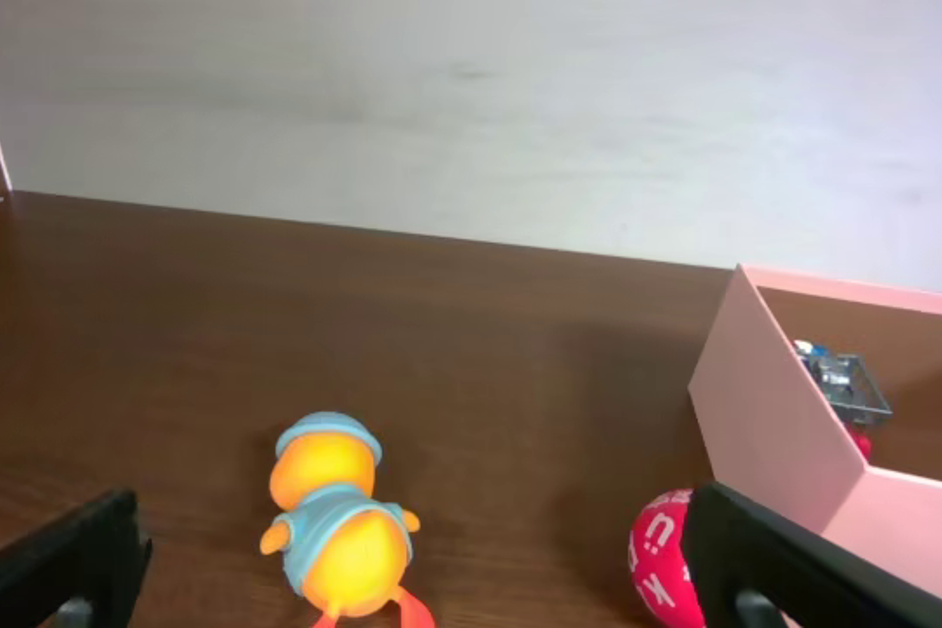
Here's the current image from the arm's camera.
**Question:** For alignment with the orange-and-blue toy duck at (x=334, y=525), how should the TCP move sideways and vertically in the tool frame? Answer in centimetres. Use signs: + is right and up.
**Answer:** [-3.7, -11.7]

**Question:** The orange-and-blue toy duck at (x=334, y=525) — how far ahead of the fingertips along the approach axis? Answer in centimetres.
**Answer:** 10.8

